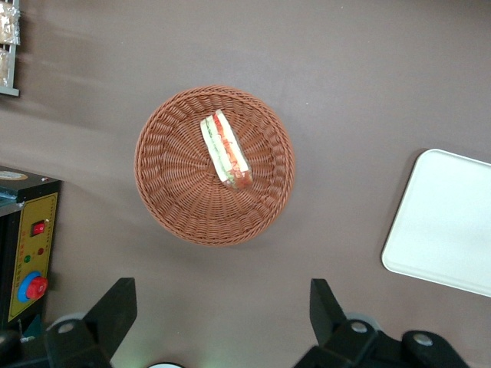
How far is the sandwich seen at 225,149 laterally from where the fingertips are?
23 mm left.

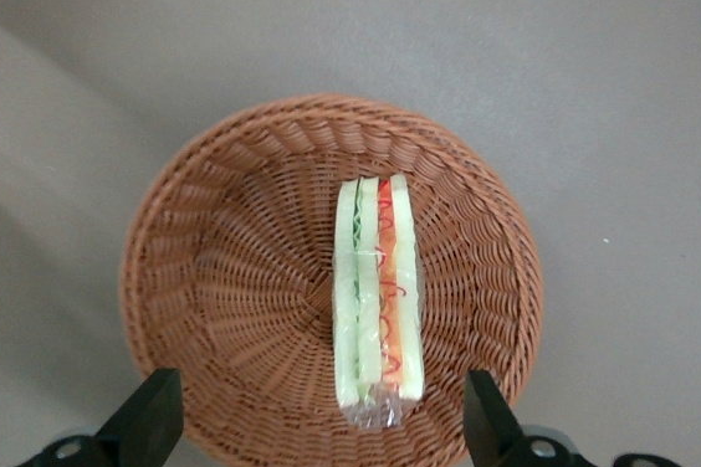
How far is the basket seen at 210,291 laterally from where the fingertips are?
106 mm left.

